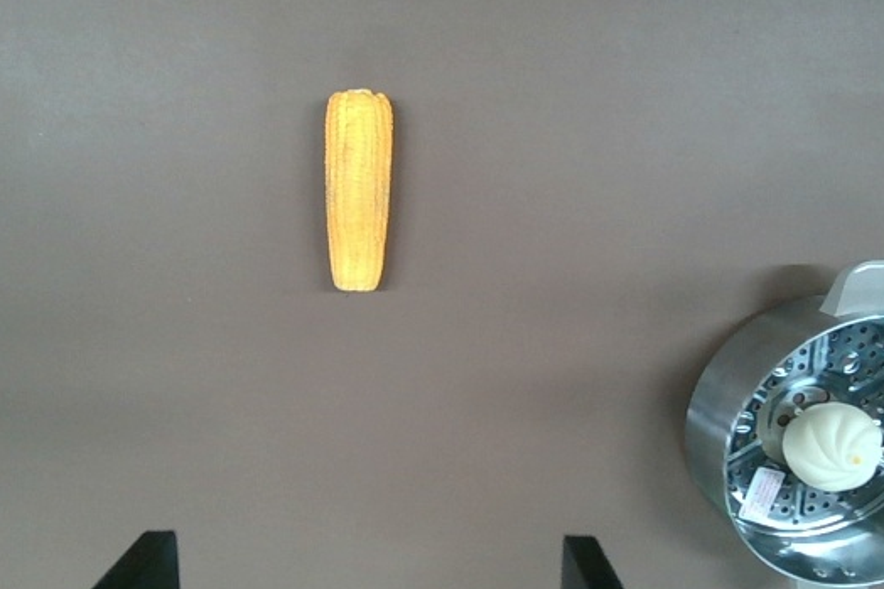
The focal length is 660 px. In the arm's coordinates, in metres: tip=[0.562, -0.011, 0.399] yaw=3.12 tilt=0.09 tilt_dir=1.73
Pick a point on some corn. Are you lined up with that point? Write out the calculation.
Corn: at (356, 115)
Where the gripper would land: (393, 286)
Gap right in the image ≈ -0.024 m
Gap up in the image ≈ 0.137 m
Image right, in the arm's axes = (cos(yaw), sin(yaw)) = (cos(3.12), sin(3.12)) = (-1.000, 0.022)
Image up, in the arm's axes = (-sin(yaw), cos(yaw)) = (-0.022, -1.000)
Move = gap right · image right + gap up · image up = -0.024 · (-1.000, 0.022) + 0.137 · (-0.022, -1.000) = (0.021, -0.138) m
Goal = tip + move = (0.562, -0.011) + (0.021, -0.138) = (0.583, -0.149) m
Length of the move = √(0.021² + (-0.138)²) = 0.140 m
Lined up (within 0.02 m)? 0.140 ≥ 0.02, so no
